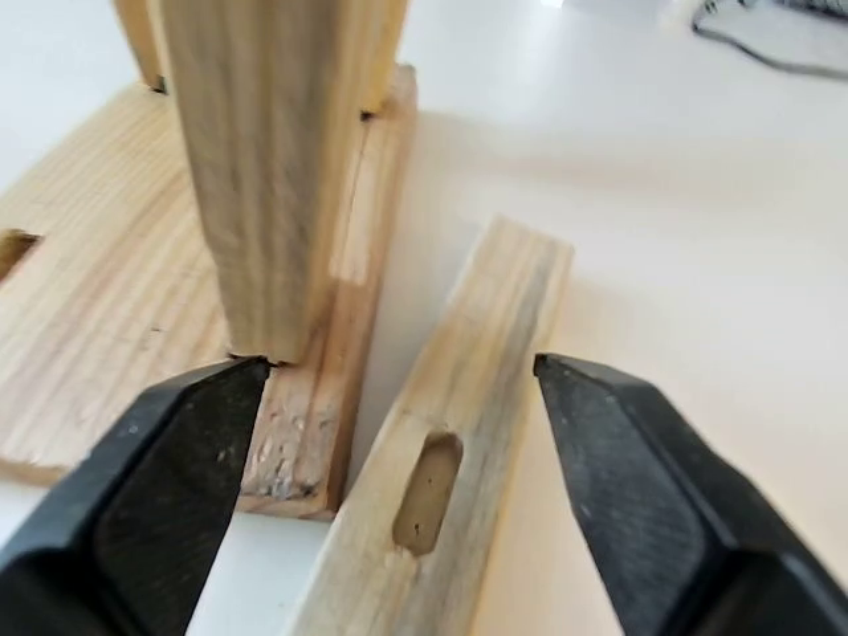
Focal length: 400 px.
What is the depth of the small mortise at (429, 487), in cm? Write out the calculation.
Real span ~ 2.9 cm
Opposite edges: (409, 549), (448, 433)
Span in the image = sqrt((448 - 409)**2 + (549 - 433)**2) = 122 px
Depth = focal length * real span / span in the image = 400 * 2.9 / 122 = 9.5 cm
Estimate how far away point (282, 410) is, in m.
0.107
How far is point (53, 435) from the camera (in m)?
0.096
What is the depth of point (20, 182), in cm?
14.7
